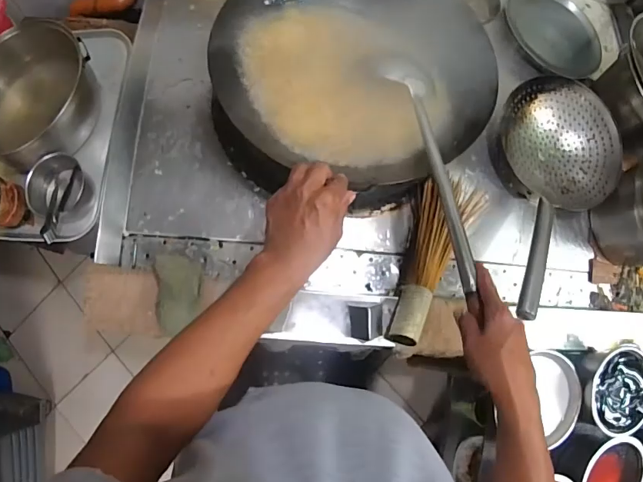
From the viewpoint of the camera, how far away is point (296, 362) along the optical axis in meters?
1.376

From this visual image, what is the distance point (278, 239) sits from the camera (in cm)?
50.7

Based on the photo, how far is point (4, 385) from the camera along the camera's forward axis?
130.3 cm

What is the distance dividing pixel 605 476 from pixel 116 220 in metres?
0.955

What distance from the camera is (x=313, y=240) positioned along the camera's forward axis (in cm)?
49.4

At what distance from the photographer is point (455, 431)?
3.523 feet

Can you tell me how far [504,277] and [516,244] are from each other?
64 mm

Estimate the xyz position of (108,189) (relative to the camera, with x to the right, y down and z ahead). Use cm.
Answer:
(-36.7, -9.3, 76.1)

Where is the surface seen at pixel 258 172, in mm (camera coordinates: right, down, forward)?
(-107, -117, 801)

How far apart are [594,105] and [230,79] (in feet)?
2.176

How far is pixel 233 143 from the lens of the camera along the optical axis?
81.1cm

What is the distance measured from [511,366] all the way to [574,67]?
0.775 metres

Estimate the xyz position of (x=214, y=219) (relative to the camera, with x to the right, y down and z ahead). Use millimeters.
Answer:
(-179, -37, 784)

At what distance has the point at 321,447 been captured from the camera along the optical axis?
13.29 inches

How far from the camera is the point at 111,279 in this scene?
712 mm

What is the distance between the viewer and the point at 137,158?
0.787 m
